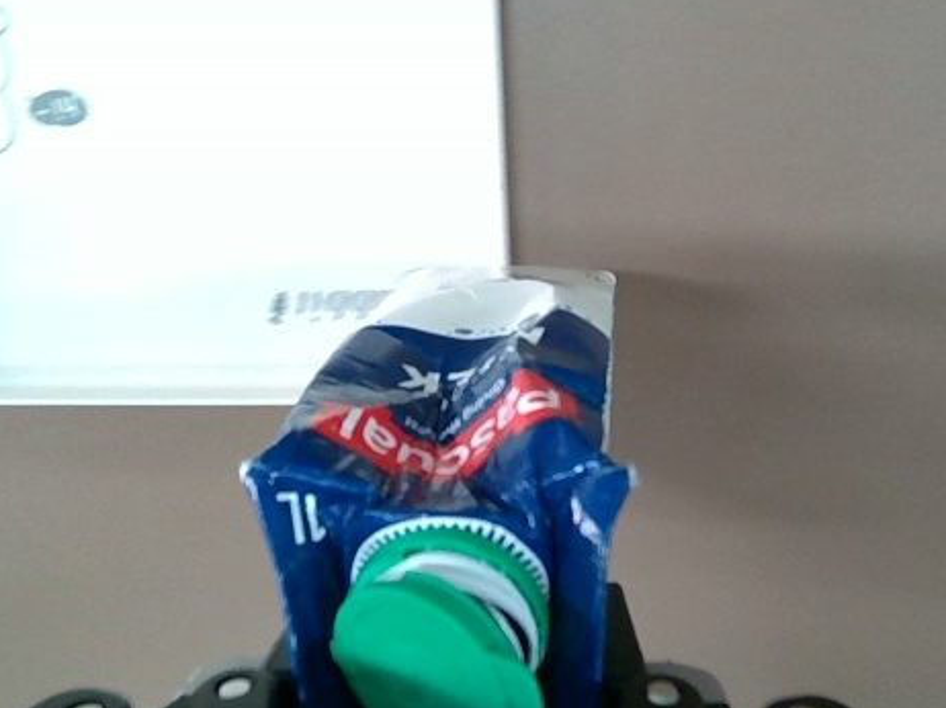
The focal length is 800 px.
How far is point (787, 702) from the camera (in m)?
0.112
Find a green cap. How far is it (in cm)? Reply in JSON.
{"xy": [431, 661], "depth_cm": 10.7}
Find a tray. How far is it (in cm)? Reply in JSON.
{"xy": [173, 129], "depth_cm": 35.6}
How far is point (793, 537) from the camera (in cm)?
39.4
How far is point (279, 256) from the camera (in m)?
0.371
